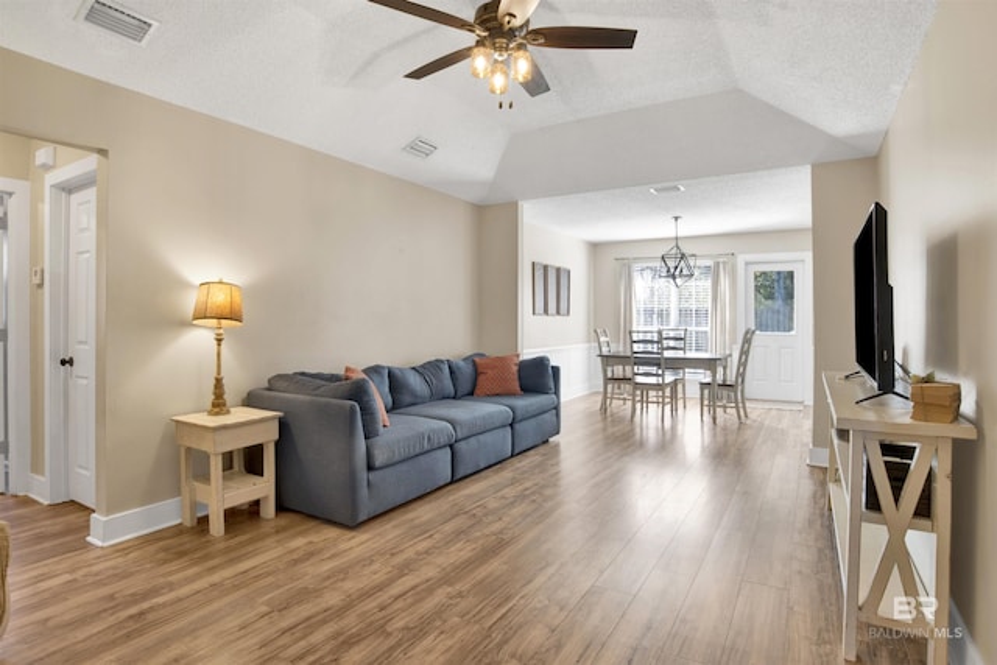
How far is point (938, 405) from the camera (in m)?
1.790
